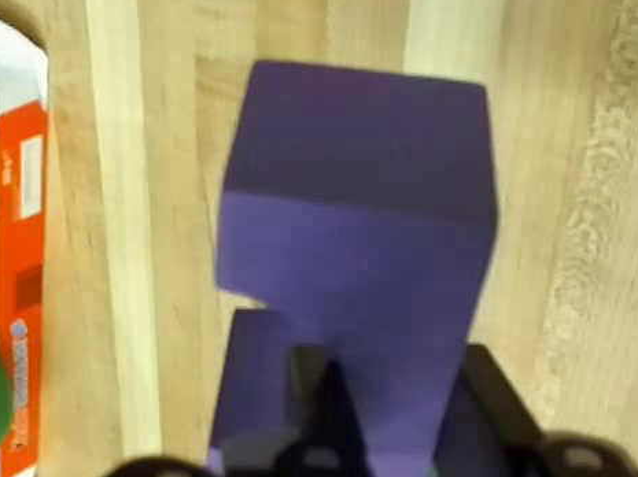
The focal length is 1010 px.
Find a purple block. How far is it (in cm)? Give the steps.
Pixel: (360, 180)
Edge pixels: (215, 262), (475, 314)
Span in the image = sqrt((475 - 215)**2 + (314 - 262)**2) = 265 px
Real span ~ 4.0 cm
Distance = focal length * real span / span in the image = 1010 * 4.0 / 265 = 15.2 cm
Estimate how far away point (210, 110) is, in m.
0.333
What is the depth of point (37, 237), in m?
0.443
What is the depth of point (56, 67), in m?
0.385
